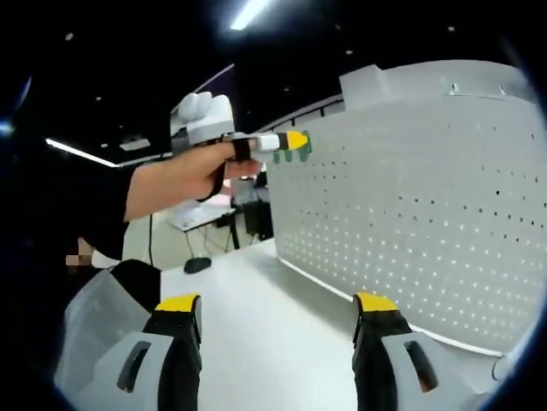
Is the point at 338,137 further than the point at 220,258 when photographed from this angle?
No

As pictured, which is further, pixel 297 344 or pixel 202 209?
pixel 202 209

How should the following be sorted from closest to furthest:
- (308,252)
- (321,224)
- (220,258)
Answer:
(321,224), (308,252), (220,258)

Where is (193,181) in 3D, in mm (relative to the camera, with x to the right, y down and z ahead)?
(-109, -40, 218)

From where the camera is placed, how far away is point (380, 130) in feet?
0.70

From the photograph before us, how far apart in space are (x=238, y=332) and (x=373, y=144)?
1.311 ft

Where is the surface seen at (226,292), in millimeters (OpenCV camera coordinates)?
(-125, 206, 415)

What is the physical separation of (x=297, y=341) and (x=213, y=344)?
0.15 meters

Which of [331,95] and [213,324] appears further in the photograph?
[331,95]

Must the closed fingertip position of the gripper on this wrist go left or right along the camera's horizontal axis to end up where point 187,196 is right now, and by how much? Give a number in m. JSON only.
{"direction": "left", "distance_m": 0.133}

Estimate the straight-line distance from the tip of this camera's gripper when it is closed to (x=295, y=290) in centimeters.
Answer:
30.8

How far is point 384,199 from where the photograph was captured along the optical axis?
0.24 metres

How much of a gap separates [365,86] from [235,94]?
2.54 m

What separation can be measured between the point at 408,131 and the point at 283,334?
0.38 m

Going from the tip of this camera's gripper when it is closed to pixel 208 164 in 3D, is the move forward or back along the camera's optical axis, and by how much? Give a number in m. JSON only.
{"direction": "forward", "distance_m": 0.088}

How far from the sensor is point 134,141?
3771mm

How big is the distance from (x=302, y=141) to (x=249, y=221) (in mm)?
2800

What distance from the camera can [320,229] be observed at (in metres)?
0.38

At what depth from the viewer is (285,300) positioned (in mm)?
373

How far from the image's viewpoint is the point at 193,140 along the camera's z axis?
0.678 ft

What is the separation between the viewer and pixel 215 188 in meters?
0.26

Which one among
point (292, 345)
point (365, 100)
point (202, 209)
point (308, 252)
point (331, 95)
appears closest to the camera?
point (292, 345)

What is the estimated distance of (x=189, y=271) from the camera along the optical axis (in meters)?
0.51

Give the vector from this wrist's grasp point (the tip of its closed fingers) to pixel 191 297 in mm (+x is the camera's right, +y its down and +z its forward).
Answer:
(-65, -1, -31)

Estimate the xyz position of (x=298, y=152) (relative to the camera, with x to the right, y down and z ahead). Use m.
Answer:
(0.049, -0.127, 0.379)

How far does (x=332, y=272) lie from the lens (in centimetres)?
36.9
